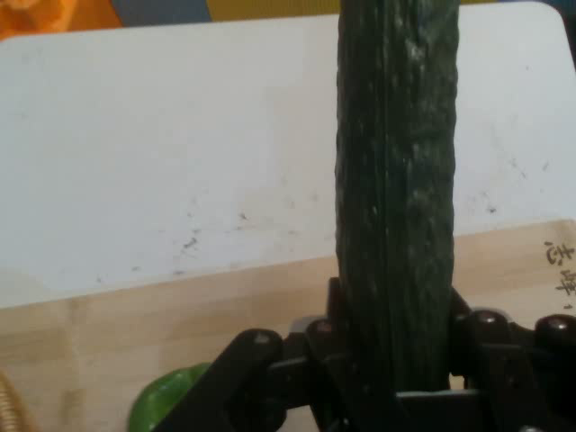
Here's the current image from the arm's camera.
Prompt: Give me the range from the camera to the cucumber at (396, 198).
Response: Approx. 13.2 centimeters

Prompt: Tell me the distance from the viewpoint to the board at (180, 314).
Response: Approx. 37.8 centimeters

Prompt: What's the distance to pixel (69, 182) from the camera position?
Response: Approx. 47.9 centimeters

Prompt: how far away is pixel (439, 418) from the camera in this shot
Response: Approx. 10.9 centimeters

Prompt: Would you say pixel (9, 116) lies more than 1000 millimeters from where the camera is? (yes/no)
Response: No

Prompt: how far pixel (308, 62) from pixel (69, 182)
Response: Approx. 24.3 centimeters

